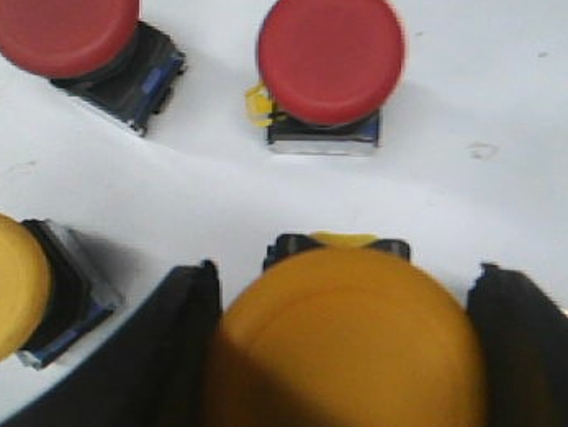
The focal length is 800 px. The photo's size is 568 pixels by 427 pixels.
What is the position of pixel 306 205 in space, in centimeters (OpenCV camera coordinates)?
(0.8, -0.3, 27.0)

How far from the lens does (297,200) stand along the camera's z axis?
0.27 metres

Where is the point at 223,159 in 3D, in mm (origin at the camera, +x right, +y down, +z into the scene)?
(-20, -18, 272)

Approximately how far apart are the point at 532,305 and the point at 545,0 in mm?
196

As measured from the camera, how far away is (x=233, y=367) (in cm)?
10.9

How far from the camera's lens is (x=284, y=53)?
0.656 feet

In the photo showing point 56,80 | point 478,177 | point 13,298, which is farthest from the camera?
point 478,177

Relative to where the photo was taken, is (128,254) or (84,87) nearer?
(84,87)

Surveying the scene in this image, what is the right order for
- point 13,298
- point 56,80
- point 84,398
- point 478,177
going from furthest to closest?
1. point 478,177
2. point 56,80
3. point 13,298
4. point 84,398

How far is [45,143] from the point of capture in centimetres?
27.4

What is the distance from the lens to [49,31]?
0.20 meters

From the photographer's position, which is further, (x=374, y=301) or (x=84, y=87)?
(x=84, y=87)

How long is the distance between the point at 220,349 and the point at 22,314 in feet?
0.33

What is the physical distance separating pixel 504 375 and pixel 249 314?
1.37 inches

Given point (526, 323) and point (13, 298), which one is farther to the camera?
point (13, 298)

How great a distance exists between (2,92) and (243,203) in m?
0.09

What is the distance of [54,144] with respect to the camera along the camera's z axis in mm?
274

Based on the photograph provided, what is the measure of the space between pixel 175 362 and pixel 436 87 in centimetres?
19.3

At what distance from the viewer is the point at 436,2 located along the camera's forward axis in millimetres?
275

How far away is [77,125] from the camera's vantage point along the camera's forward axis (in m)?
0.28

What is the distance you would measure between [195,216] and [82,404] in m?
0.19

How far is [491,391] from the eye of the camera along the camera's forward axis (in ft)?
0.37

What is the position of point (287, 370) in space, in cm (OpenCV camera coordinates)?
(0.1, 2.0, 10.7)
